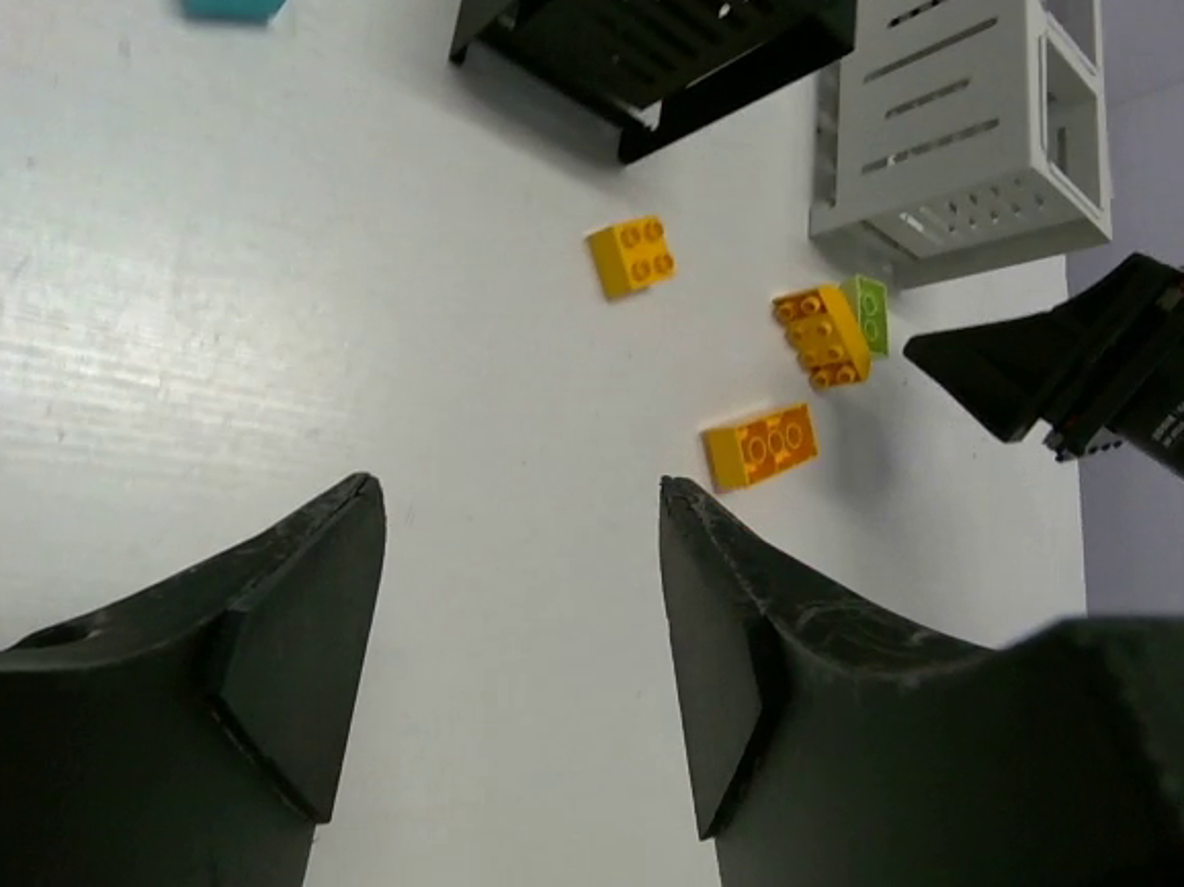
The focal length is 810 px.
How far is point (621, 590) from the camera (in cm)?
37.2
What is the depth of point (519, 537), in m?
0.342
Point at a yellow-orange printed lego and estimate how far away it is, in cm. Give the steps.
Location: (756, 447)
Edge pixels: (753, 418), (770, 475)
Size in the image = √((770 - 753)² + (475 - 418)²) = 59 px
True size ≈ 3.1 cm
Distance from the camera = focal length · true size / size in the image = 810 · 3.1 / 59 = 42.6 cm
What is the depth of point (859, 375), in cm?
45.7
